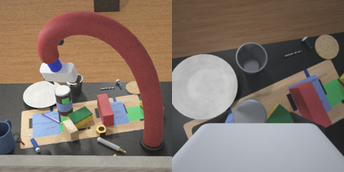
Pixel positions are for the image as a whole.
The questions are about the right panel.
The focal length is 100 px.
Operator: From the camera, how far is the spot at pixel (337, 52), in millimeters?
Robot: around 345mm
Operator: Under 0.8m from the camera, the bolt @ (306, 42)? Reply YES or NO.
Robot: YES
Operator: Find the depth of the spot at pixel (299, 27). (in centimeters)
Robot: around 135.7cm
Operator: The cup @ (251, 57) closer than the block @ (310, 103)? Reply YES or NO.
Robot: NO
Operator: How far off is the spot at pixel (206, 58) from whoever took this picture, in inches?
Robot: around 11.6in
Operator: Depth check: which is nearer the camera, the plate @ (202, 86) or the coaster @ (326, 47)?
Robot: the plate
